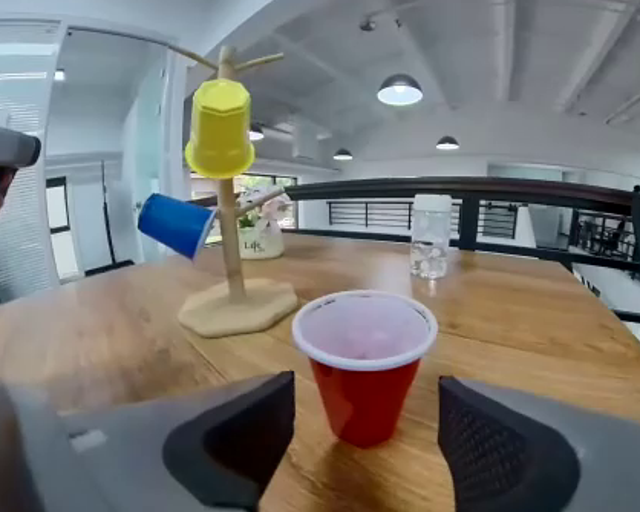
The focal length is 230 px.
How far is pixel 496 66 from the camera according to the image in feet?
9.148

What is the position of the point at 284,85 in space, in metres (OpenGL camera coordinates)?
(-0.818, 3.357, -4.059)

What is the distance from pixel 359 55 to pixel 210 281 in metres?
4.496

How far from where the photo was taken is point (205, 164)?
0.216 m

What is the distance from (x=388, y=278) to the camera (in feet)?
1.284

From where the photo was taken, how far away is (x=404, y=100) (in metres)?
2.248

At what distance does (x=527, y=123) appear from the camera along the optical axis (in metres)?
3.765

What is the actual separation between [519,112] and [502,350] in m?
6.811

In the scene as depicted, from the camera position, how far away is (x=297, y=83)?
4039 mm

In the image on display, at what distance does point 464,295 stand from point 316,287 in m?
0.231

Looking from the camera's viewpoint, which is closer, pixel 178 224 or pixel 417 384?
pixel 417 384

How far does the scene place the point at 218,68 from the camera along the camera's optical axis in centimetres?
23.9

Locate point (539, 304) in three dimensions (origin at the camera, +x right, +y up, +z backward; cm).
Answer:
(30.9, -6.8, -23.4)

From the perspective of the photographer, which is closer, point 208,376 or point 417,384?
point 417,384

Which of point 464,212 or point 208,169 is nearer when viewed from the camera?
point 208,169

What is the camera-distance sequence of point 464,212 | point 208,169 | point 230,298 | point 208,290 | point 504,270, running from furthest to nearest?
point 464,212
point 504,270
point 208,290
point 230,298
point 208,169

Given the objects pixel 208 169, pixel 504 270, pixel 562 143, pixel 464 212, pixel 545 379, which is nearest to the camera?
pixel 545 379

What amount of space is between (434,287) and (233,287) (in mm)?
297

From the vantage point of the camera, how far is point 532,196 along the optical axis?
1.728 feet

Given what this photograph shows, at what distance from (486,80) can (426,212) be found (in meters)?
5.559

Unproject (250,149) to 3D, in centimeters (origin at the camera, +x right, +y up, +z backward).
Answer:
(-7.4, 11.0, -23.1)

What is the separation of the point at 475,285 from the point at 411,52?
440.5 cm

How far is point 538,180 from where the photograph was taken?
0.514 meters
